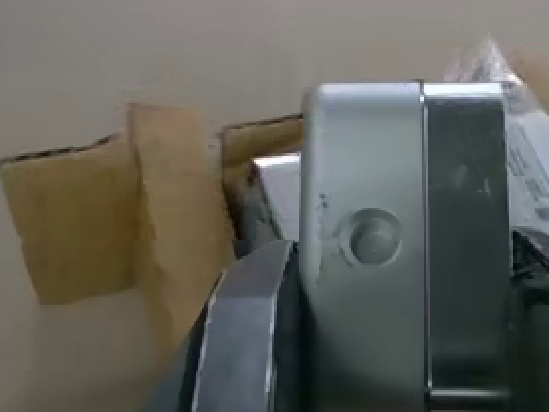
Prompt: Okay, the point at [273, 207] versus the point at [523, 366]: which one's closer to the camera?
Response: It looks like the point at [523, 366] is nearer.

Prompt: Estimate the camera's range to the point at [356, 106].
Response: Roughly 9.3cm from the viewpoint.

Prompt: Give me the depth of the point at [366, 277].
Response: Close to 8.6cm.

